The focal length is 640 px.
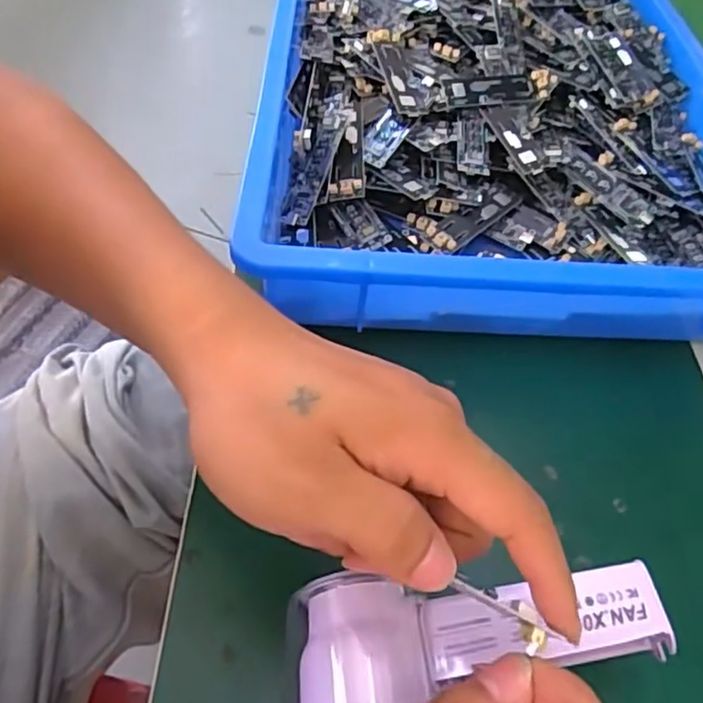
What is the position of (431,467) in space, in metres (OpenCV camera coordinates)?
(0.027, 0.037, 0.215)

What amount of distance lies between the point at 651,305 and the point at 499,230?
120 millimetres

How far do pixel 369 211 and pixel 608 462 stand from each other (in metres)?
0.213

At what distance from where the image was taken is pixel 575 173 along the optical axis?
0.469 meters

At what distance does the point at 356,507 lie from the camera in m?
0.207

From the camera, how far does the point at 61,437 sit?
465 mm

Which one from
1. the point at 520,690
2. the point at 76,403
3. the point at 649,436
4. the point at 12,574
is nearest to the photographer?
the point at 520,690

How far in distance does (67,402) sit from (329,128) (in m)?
0.270

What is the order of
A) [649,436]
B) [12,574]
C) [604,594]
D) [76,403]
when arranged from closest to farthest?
1. [604,594]
2. [649,436]
3. [12,574]
4. [76,403]

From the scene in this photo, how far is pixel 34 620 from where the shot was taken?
441mm

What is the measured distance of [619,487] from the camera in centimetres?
35.4

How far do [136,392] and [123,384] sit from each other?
10 millimetres

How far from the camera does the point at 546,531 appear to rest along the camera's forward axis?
216 millimetres

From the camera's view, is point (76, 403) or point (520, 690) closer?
point (520, 690)

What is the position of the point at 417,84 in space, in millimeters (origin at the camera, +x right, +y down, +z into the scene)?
(51, -205, 467)

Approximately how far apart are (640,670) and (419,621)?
117 millimetres

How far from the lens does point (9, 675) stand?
41.7 centimetres

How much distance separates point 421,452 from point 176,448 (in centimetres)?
29.9

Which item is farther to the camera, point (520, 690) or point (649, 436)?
point (649, 436)

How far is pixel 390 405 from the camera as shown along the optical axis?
21.6 centimetres

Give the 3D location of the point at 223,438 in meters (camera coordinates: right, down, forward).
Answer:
(-0.041, 0.027, 0.221)

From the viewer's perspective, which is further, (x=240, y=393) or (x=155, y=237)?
(x=155, y=237)

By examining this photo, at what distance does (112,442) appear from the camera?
1.480ft
